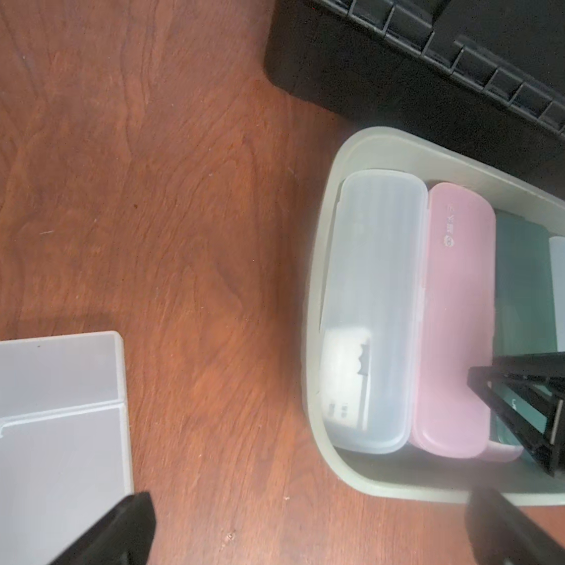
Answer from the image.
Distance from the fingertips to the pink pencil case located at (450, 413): 21.0 centimetres.
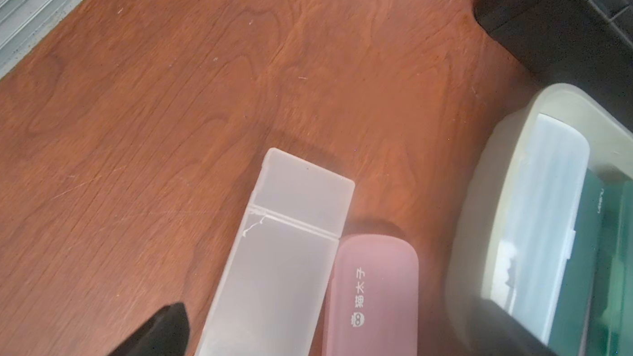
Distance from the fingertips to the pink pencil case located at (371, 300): 15.7 centimetres.
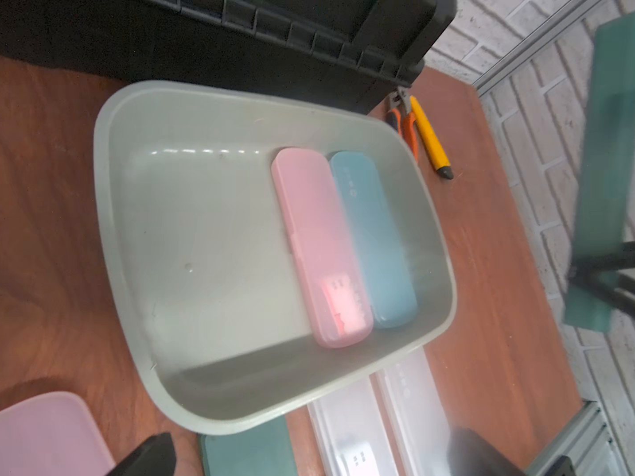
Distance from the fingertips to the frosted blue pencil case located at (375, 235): 30.7 centimetres.
